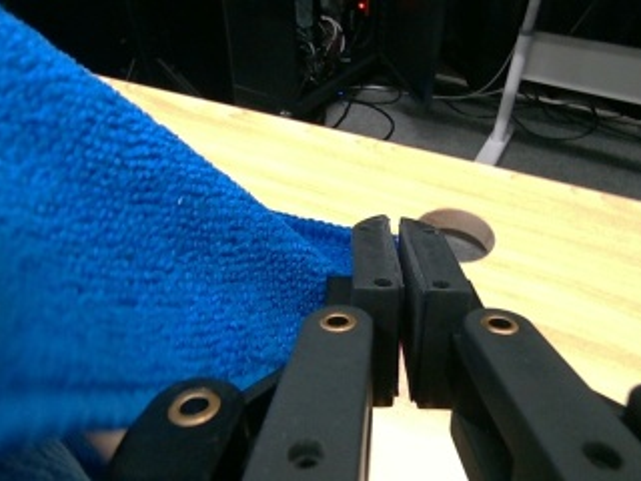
the surface at (547, 233) camera depth (cm): 26
depth to the surface at (631, 147) (cm): 146
the surface at (609, 393) distance to camera (cm): 18
